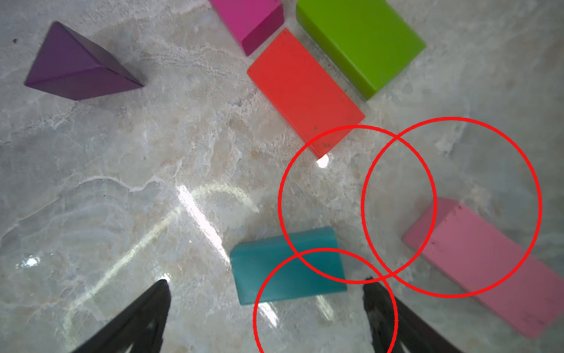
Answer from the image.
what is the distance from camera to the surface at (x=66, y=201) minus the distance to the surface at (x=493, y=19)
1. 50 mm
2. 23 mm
1.
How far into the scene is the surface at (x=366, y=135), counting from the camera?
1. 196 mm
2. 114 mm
2.
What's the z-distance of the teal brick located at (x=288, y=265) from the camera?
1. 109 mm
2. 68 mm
1.
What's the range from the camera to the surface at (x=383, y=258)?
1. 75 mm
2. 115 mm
2.
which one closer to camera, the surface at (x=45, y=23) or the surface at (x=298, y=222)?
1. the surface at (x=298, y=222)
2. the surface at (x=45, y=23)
1.
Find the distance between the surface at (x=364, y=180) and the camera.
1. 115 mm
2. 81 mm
1.
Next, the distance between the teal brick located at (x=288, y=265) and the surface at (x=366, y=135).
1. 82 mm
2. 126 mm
1.
